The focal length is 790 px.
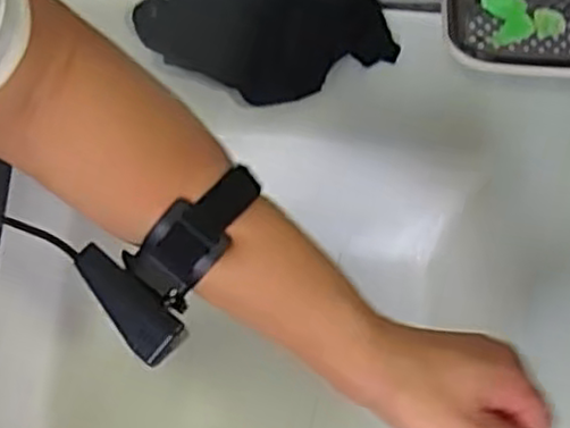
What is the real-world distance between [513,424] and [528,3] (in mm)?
332

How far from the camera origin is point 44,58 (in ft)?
1.257

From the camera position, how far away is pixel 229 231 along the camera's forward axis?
1.288ft

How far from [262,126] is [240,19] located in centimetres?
8.1

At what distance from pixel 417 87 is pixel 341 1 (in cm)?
9.1

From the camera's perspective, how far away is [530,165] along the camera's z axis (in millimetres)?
630

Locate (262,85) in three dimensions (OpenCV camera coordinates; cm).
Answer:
(-1.8, -9.8, 61.9)

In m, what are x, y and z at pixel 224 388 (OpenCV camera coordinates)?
(-0.053, 0.153, 0.678)

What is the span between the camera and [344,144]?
2.077 feet

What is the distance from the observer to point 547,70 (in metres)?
0.582

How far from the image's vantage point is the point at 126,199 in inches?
15.67

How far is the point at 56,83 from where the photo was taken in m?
0.386

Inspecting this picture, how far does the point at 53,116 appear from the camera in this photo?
0.387 metres

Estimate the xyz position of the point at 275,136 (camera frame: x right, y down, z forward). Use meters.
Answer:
(-0.008, -0.059, 0.623)

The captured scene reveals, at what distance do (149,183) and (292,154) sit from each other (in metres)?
0.249

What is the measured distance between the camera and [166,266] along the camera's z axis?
1.340 feet

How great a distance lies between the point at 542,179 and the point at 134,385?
14.83 inches
